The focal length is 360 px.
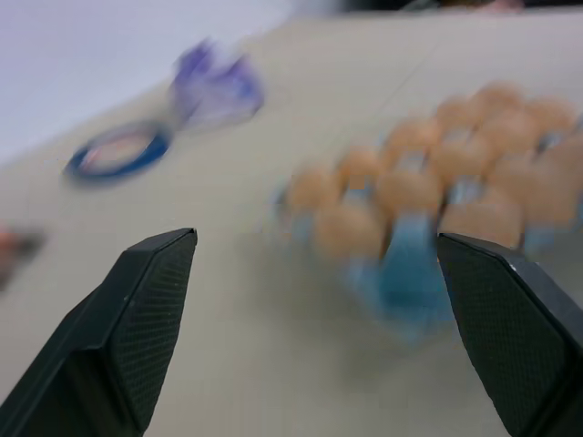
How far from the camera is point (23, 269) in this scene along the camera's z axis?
283 millimetres

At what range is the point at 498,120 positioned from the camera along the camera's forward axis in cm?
23.2

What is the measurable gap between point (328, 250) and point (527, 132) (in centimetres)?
15.7

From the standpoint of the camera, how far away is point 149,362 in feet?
0.23

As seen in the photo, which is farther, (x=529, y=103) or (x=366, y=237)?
(x=529, y=103)

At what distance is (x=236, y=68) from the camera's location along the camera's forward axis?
0.44 metres

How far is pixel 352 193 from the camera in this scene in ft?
0.72

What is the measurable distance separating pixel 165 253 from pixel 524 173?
20.1cm

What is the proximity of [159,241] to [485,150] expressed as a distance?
21.5 cm

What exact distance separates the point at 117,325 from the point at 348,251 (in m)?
0.14

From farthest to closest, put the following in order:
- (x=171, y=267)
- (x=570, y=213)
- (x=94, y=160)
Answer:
(x=94, y=160), (x=570, y=213), (x=171, y=267)

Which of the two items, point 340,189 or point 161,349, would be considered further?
point 340,189

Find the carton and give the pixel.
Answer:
(411,279)

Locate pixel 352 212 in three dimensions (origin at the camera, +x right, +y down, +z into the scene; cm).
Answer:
(3.4, -0.4, 19.4)

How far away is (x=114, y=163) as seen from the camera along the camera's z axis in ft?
1.36

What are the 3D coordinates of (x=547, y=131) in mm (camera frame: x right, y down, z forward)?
(175, -61, 242)

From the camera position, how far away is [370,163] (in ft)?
0.78

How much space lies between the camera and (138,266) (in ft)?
0.23
